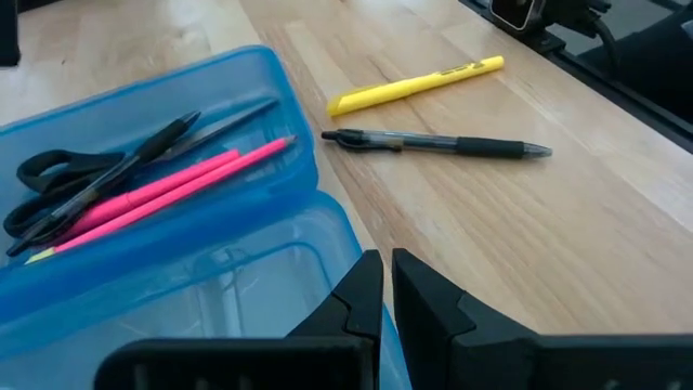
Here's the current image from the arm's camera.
Estimate how far from the lens point (105,241) is.
7.1in, roughly.
Tell me how far it is between point (382,338) and point (669,274).
Approximately 5.5in.
From point (610,96), how far is point (332,169)?
Somewhere around 7.6in.
how far is point (439,258) from point (78,93) in real life
They're about 14.5in apart.
What's the distance to point (382,338) from the camera position?
6.1in, roughly.
Which has the lower depth value, point (669,274) or point (610,96)?
Going with point (669,274).
